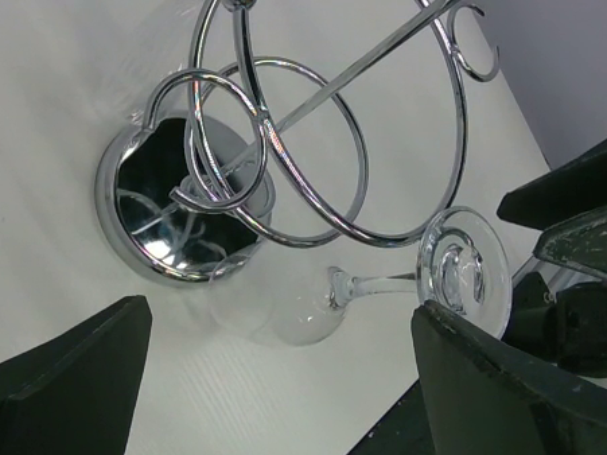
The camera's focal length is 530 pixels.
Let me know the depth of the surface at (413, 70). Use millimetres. 636mm, roughly.
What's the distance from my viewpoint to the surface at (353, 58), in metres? Roughly 0.581m.
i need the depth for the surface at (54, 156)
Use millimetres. Roughly 381mm.
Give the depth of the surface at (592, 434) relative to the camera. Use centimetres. 6.4cm.
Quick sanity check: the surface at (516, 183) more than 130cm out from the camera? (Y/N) N.
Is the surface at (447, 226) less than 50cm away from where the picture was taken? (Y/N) Y.
